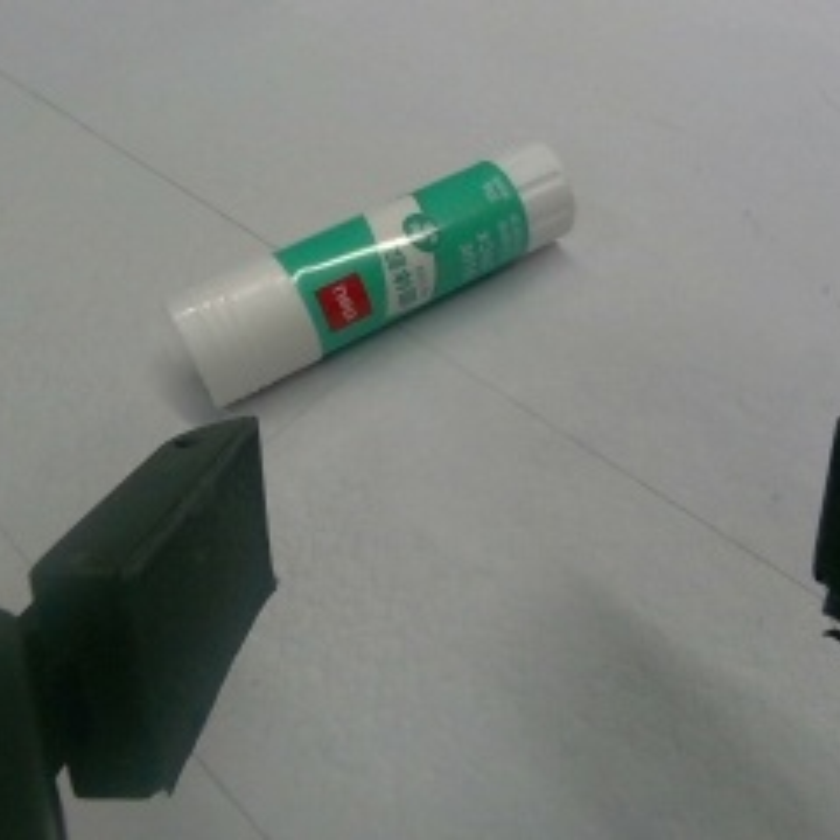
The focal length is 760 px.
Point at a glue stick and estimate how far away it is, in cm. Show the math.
Location: (271, 316)
Opposite edges: (194, 354), (560, 171)
Span in pixels = √((560 − 194)² + (354 − 171)²) = 409 px
Physical span ≈ 9.5 cm
Depth = focal length × physical span ÷ span in pixels = 760 × 9.5 ÷ 409 = 17.7 cm
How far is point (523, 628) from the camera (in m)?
0.141
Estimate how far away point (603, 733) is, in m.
0.130
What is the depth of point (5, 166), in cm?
23.3
